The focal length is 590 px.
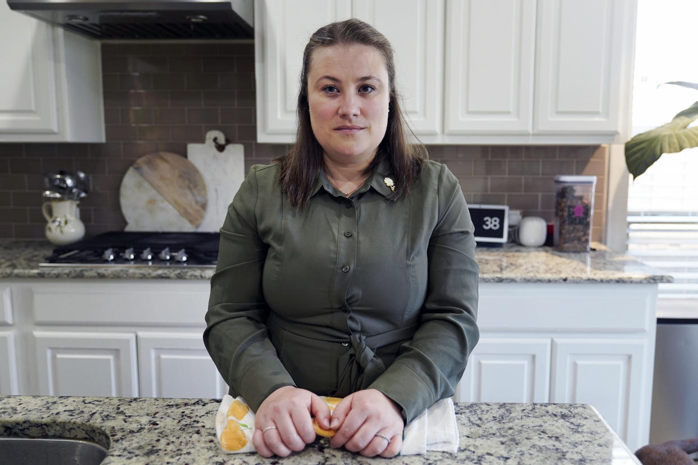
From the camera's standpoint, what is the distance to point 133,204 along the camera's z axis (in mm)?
2797

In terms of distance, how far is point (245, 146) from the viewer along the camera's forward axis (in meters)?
2.77

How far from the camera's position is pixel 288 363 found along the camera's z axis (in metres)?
1.14

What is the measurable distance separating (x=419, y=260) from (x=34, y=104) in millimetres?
2039

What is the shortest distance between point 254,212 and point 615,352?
160cm

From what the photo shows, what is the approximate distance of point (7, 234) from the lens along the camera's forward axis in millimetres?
2871

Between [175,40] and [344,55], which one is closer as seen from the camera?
[344,55]

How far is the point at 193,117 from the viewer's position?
2.77 m

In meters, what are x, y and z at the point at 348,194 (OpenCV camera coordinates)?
(0.00, -0.08, 1.16)

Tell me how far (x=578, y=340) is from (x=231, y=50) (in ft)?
6.38

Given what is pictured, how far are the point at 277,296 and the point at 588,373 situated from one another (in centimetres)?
150

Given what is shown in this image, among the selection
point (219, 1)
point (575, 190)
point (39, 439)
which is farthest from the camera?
point (575, 190)

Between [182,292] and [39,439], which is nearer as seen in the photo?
[39,439]

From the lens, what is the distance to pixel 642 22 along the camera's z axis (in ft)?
8.49

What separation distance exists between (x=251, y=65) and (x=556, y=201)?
1510mm

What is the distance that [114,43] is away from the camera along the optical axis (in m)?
2.73

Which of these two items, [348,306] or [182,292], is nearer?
[348,306]

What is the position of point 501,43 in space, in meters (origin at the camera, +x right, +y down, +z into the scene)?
(0.60, -0.75, 2.33)

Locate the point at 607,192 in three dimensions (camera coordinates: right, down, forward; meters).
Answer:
(1.20, -0.18, 2.73)

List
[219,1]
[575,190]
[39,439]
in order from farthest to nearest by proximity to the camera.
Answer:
[575,190]
[219,1]
[39,439]

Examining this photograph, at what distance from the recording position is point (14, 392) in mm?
2297

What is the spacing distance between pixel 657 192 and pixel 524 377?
3.77 ft

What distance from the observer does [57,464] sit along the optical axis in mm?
945
